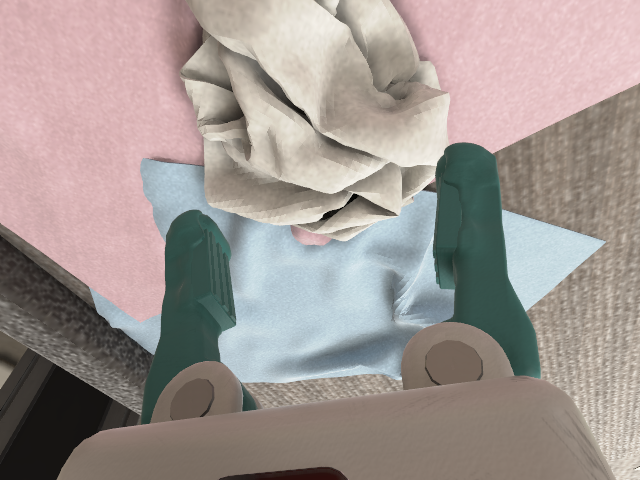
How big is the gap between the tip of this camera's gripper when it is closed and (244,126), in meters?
0.08

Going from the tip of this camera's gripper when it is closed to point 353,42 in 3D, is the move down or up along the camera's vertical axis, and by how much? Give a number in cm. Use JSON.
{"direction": "up", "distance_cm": 7.9}

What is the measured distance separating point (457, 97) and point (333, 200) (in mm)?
91

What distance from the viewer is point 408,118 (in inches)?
6.34

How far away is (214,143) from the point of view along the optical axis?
218 mm

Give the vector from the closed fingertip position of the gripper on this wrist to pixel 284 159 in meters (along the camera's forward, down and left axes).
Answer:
(0.043, -0.025, 0.017)

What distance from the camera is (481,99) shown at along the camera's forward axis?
8.14 inches

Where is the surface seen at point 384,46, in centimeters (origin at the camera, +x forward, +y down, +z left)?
(17.4, -9.3, -3.1)

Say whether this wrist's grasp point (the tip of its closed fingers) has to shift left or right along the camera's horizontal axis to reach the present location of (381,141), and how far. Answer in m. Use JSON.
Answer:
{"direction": "right", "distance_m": 0.026}

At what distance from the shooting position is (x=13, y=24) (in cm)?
17.8

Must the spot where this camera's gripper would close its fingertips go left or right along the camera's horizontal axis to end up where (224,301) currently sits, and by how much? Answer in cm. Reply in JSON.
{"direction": "left", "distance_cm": 2.8}

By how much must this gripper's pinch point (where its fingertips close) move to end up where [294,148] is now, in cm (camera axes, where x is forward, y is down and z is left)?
(4.2, -2.9, 1.3)

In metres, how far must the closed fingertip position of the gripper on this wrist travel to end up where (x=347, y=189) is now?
0.08

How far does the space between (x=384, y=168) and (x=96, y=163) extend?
0.18 meters

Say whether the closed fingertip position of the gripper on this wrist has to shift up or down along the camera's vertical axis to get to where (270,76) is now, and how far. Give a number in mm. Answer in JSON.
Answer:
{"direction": "up", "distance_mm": 54}

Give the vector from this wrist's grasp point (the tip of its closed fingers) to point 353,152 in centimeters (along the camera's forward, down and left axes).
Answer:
(4.6, -2.8, -1.4)

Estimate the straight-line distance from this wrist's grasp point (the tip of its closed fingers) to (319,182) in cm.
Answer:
5.0

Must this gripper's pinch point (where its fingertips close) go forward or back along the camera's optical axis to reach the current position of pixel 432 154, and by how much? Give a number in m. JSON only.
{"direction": "forward", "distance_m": 0.047}

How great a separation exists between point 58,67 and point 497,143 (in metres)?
0.25

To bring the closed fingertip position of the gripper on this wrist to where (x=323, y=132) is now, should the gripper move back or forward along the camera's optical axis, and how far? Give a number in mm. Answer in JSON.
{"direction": "forward", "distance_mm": 41}
